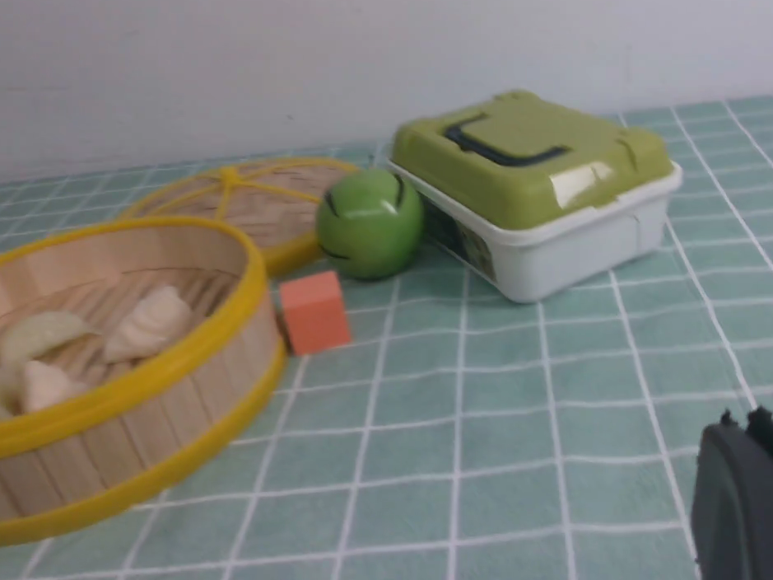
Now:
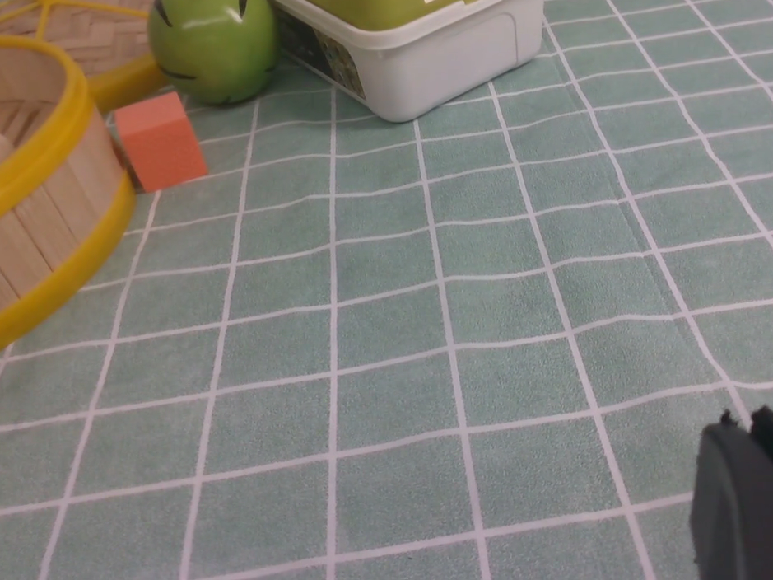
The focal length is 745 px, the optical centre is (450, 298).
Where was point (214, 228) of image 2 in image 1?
[352, 393]
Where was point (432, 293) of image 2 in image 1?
[550, 471]
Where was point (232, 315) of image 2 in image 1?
[363, 478]
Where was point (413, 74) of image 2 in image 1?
[543, 265]
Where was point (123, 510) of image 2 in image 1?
out of view
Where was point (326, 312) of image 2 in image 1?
[449, 482]
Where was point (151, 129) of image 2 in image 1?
[308, 302]
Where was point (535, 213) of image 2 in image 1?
[652, 400]
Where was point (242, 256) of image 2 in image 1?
[375, 421]
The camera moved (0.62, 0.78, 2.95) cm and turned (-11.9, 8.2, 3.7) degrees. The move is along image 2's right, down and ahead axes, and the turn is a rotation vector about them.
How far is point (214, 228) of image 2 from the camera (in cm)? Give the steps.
Match in image 1: (352, 393)
Lens distortion: small
Without the rotation = (352, 393) rotated by (11.9, -8.2, -3.7) degrees = (243, 248)
Disparity in x = 243 - 214 = 29 px
Pixels from centre = 243 - 450 = -207 px
Depth = (focal length * move right - pixels from centre * move ahead) / disparity = (745 * 0.62 - (-207) * 2.95) / 29 = (461.9 - (-610.65)) / 29 = 1072.55 / 29 = 37.0 cm
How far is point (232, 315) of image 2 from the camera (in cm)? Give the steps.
Match in image 1: (363, 478)
Lens distortion: small
Without the rotation = (363, 478) rotated by (11.9, -8.2, -3.7) degrees = (263, 331)
Disparity in x = 263 - 232 = 31 px
Pixels from centre = 263 - 450 = -187 px
Depth = (focal length * move right - pixels from centre * move ahead) / disparity = (745 * 0.62 - (-187) * 2.95) / 31 = (461.9 - (-551.65)) / 31 = 1013.55 / 31 = 32.7 cm
